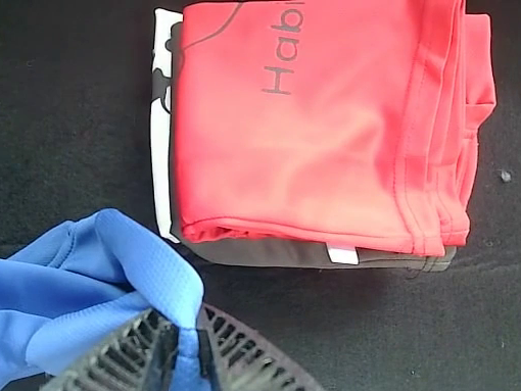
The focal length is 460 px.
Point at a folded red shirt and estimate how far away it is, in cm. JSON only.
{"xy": [309, 134], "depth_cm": 24.6}
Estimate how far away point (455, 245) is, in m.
0.266
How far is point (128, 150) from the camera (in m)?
0.302
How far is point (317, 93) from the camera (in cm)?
25.3
